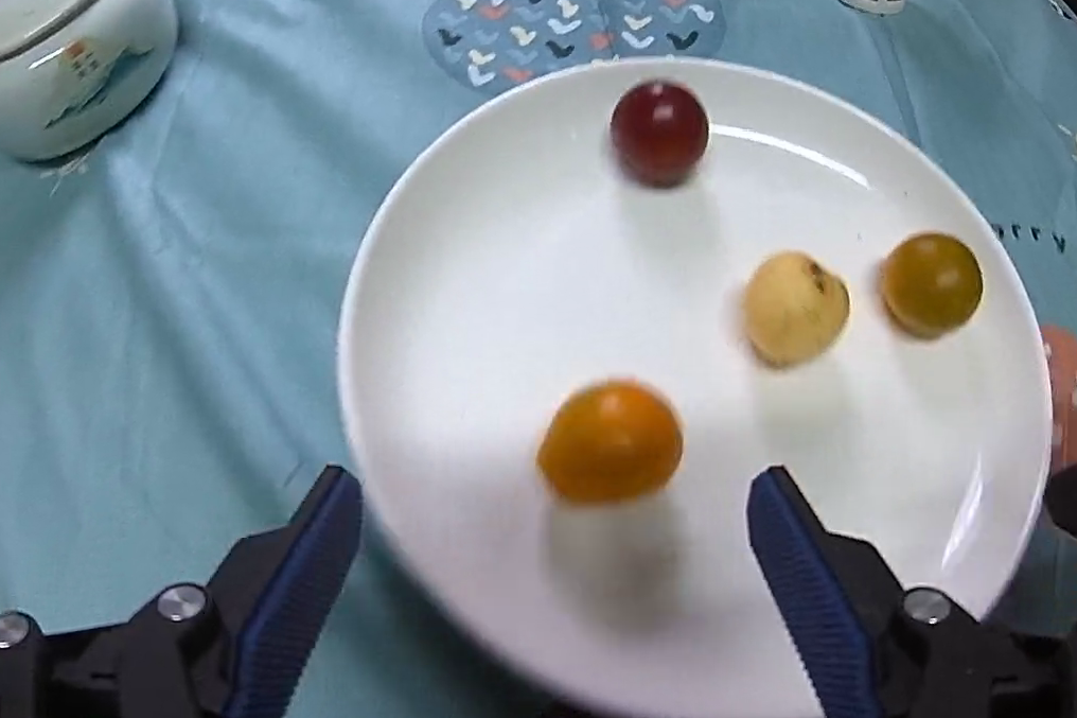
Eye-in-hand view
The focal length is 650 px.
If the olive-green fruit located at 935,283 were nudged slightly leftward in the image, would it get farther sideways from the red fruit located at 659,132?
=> no
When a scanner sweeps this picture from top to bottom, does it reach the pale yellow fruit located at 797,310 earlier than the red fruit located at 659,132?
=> no
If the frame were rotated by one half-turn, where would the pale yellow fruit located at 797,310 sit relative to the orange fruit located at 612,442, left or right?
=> left
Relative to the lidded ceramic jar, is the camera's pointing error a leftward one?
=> no
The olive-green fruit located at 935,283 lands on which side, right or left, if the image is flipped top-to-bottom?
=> right
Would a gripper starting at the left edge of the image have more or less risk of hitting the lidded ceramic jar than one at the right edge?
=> more
